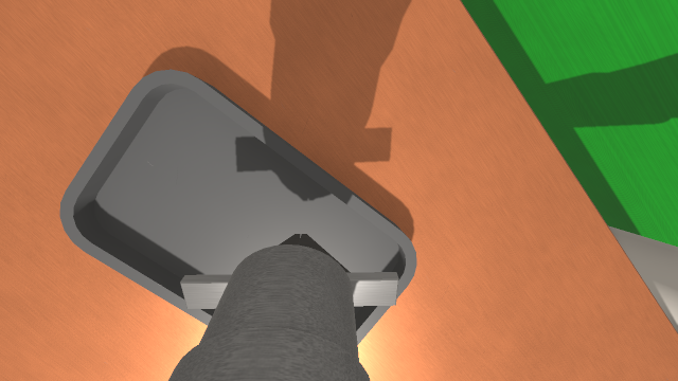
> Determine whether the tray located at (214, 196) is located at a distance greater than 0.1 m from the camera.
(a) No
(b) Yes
(b)
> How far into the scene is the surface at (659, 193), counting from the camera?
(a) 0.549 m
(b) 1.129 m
(a)
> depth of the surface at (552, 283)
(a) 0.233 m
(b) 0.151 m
(a)
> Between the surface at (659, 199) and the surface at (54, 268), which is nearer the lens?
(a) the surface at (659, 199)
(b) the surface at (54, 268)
(b)
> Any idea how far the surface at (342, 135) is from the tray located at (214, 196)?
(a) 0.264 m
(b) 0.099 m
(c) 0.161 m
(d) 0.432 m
(b)
